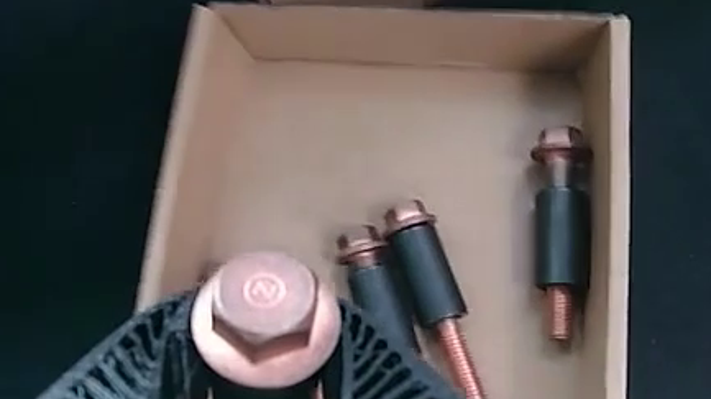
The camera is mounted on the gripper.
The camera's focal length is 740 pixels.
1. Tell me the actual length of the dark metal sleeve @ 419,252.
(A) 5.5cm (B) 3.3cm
(B) 3.3cm
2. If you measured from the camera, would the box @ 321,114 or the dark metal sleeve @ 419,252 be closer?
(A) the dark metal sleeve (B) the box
(A) the dark metal sleeve
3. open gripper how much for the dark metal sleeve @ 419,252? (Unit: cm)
1.5cm.
